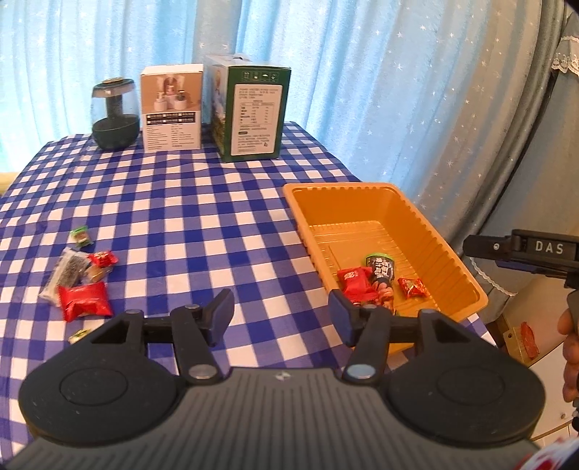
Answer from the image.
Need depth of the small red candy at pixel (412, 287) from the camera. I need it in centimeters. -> 34.3 cm.
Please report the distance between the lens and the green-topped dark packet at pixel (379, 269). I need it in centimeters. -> That's 35.9 cm.
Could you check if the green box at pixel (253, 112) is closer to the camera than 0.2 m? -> no
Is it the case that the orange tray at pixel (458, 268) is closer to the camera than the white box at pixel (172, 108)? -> yes
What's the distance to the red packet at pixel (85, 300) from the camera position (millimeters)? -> Approximately 238 mm.
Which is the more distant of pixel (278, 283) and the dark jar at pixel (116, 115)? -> The dark jar at pixel (116, 115) is the more distant one.
